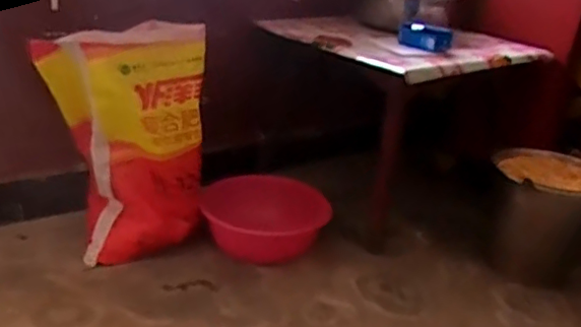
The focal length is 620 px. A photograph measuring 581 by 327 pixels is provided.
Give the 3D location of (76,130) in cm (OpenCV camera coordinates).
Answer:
(-54.5, -8.4, 157.4)

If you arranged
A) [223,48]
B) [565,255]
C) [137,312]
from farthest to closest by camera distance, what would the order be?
[223,48] > [565,255] > [137,312]

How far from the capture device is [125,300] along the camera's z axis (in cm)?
143.4

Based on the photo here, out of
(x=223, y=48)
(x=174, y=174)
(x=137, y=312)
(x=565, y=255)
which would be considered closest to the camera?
(x=137, y=312)

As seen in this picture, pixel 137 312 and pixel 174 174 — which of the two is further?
pixel 174 174

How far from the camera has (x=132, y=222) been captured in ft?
5.142

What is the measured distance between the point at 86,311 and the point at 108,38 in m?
0.616

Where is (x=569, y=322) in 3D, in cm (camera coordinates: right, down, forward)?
(69.5, 39.6, 154.0)

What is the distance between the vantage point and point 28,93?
5.507ft

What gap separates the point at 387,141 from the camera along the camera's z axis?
178.3 cm

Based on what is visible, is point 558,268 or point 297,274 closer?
point 297,274

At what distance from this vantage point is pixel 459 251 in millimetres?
1823

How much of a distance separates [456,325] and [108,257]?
2.883ft

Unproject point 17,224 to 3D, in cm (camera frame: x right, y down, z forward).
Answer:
(-74.3, 16.7, 168.2)

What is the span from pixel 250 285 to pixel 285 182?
29.7 cm

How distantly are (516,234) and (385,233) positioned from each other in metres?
0.368

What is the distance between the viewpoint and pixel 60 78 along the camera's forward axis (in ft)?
4.792

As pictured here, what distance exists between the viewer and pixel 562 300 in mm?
1616

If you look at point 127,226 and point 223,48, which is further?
point 223,48

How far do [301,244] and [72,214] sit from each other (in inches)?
25.77

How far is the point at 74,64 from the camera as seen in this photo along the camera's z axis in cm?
142.7

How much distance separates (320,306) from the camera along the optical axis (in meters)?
1.510

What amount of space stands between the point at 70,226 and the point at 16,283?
24.4 cm
